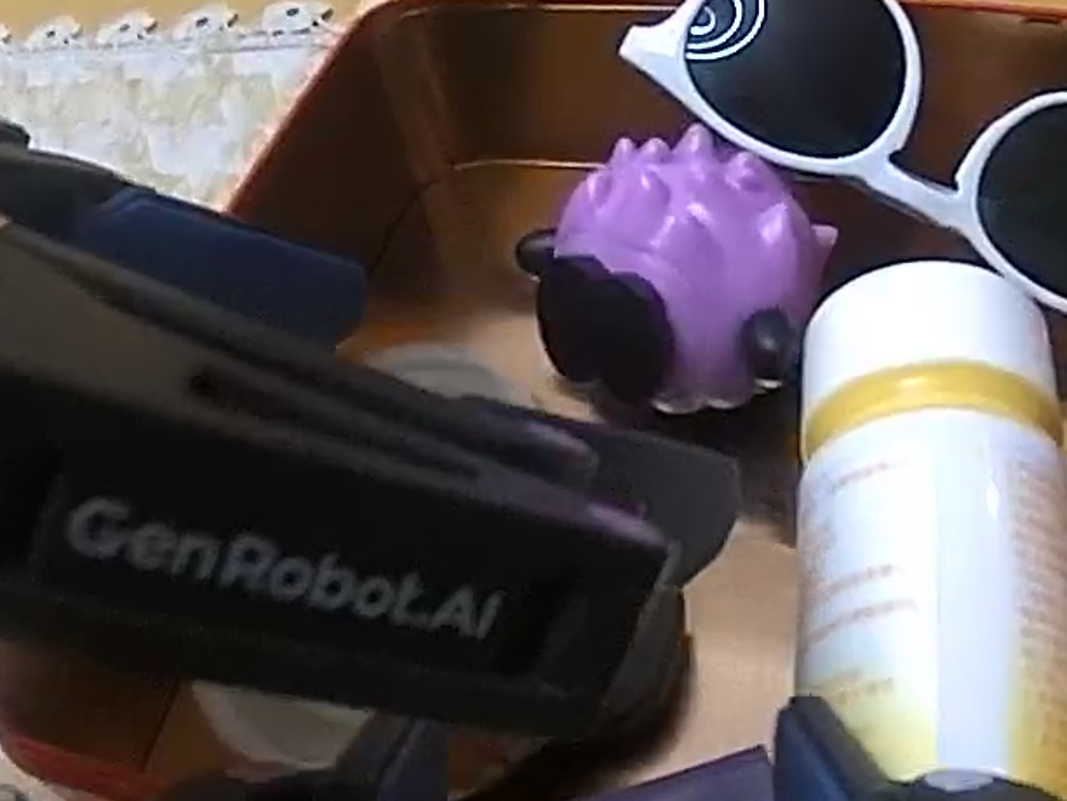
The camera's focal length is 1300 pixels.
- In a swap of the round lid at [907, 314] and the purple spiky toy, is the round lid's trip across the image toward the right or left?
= left
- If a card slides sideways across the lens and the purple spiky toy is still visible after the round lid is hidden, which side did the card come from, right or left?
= right
